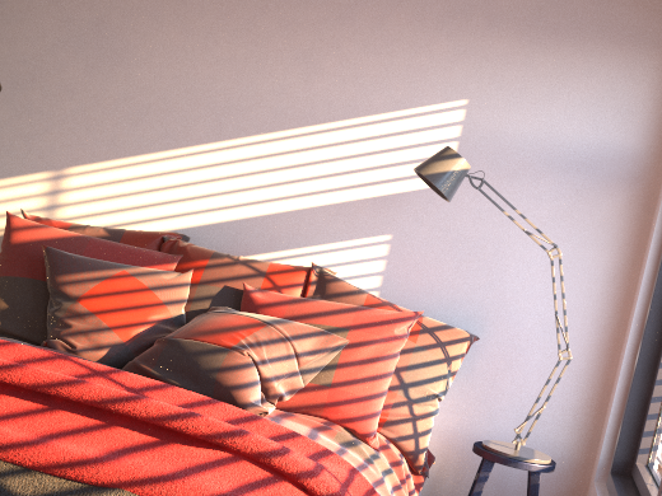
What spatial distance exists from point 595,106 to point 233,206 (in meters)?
1.64

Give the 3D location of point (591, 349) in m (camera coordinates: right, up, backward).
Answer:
(1.11, -0.43, -4.79)

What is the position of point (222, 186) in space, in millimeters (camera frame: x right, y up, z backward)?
(-490, 276, -5106)

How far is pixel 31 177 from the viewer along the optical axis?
5275 mm

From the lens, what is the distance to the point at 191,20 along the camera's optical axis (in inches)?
202

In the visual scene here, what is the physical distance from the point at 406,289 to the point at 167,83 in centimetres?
143

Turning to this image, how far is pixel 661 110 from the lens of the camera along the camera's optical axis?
15.6 feet

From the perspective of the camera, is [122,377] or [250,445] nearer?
[250,445]

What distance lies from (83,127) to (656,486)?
117 inches

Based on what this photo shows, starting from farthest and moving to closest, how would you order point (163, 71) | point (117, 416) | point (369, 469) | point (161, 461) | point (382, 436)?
point (163, 71), point (382, 436), point (369, 469), point (117, 416), point (161, 461)

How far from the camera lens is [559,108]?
15.9ft

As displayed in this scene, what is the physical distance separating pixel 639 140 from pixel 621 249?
467 millimetres

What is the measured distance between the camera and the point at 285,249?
16.6 ft

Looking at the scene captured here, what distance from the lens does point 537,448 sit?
4830 millimetres

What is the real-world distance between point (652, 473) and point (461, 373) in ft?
3.22

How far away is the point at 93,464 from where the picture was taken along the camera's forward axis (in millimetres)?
2860

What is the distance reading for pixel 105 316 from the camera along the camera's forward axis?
4290 mm

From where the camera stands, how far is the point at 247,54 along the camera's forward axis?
5094mm

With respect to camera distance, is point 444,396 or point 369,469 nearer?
point 369,469

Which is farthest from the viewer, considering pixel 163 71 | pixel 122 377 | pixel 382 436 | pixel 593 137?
pixel 163 71

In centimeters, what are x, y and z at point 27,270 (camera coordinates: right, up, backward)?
(-122, -9, -454)

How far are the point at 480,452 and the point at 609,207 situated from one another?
121 centimetres

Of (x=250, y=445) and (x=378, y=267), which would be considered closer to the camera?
(x=250, y=445)
